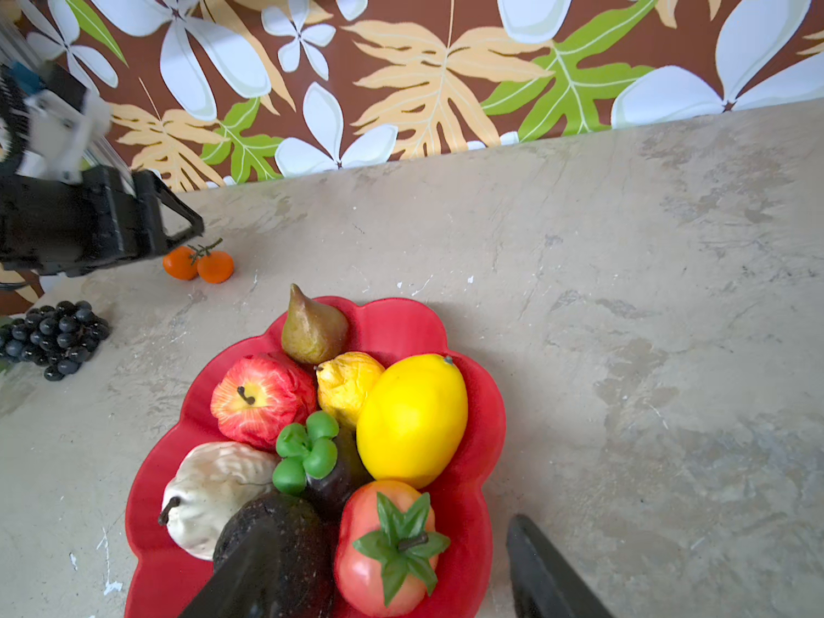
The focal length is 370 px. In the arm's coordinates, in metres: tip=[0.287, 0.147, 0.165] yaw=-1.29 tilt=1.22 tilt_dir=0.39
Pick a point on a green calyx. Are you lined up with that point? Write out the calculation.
Green calyx: at (403, 545)
Where the gripper would land if lowered straight down: (453, 604)
Error right in the image ≈ -0.019 m
Error up in the image ≈ 0.021 m
Image right, in the arm's axes = (cos(yaw), sin(yaw)) = (cos(-1.29), sin(-1.29)) = (0.277, -0.961)
Image up, in the arm's axes = (-sin(yaw), cos(yaw)) = (0.961, 0.277)
Move = error right × image right + error up × image up = -0.019 × (0.277, -0.961) + 0.021 × (0.961, 0.277) = (0.015, 0.024) m
Target = tip + move = (0.287, 0.147) + (0.015, 0.024) = (0.302, 0.171) m
Length of the move = √(0.015² + 0.024²) = 0.028 m
Lined up (within 0.02 m)? 0.028 ≥ 0.02, so no
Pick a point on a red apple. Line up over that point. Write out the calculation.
Red apple: at (264, 396)
Where the gripper would land if lowered straight down: (453, 604)
Error right in the image ≈ -0.112 m
Error up in the image ≈ 0.111 m
Image right, in the arm's axes = (cos(yaw), sin(yaw)) = (cos(-1.29), sin(-1.29)) = (0.277, -0.961)
Image up, in the arm's axes = (-sin(yaw), cos(yaw)) = (0.961, 0.277)
Move = error right × image right + error up × image up = -0.112 × (0.277, -0.961) + 0.111 × (0.961, 0.277) = (0.076, 0.138) m
Target = tip + move = (0.287, 0.147) + (0.076, 0.138) = (0.363, 0.285) m
Length of the move = √(0.076² + 0.138²) = 0.158 m
Lined up before the move (within 0.02 m)? 0.158 ≥ 0.02, so no
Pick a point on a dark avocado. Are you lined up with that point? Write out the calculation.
Dark avocado: at (304, 582)
Where the gripper would land if lowered straight down: (453, 604)
Error right in the image ≈ -0.070 m
Error up in the image ≈ 0.010 m
Image right, in the arm's axes = (cos(yaw), sin(yaw)) = (cos(-1.29), sin(-1.29)) = (0.277, -0.961)
Image up, in the arm's axes = (-sin(yaw), cos(yaw)) = (0.961, 0.277)
Move = error right × image right + error up × image up = -0.070 × (0.277, -0.961) + 0.010 × (0.961, 0.277) = (-0.010, 0.070) m
Target = tip + move = (0.287, 0.147) + (-0.010, 0.070) = (0.277, 0.217) m
Length of the move = √((-0.010)² + 0.070²) = 0.071 m
Lined up (within 0.02 m)? 0.071 ≥ 0.02, so no
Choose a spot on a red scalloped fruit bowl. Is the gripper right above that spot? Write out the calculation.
Red scalloped fruit bowl: at (396, 330)
Where the gripper would land if lowered straight down: (453, 604)
Error right in the image ≈ -0.026 m
Error up in the image ≈ 0.171 m
Image right, in the arm's axes = (cos(yaw), sin(yaw)) = (cos(-1.29), sin(-1.29)) = (0.277, -0.961)
Image up, in the arm's axes = (-sin(yaw), cos(yaw)) = (0.961, 0.277)
Move = error right × image right + error up × image up = -0.026 × (0.277, -0.961) + 0.171 × (0.961, 0.277) = (0.157, 0.072) m
Target = tip + move = (0.287, 0.147) + (0.157, 0.072) = (0.444, 0.219) m
Length of the move = √(0.157² + 0.072²) = 0.173 m
Lined up (within 0.02 m)? 0.173 ≥ 0.02, so no
